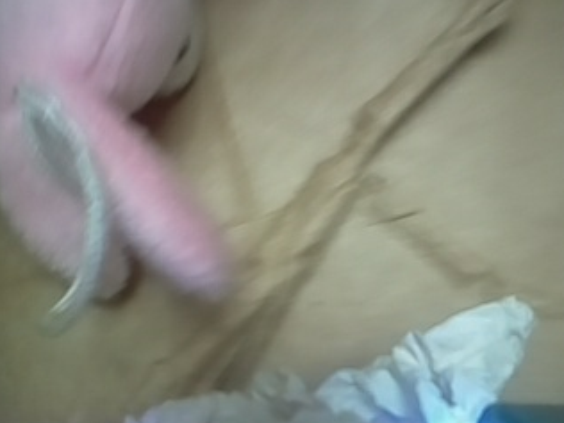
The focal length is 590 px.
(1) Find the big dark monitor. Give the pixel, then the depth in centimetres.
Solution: I don't see a big dark monitor.
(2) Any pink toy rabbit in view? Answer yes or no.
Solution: yes
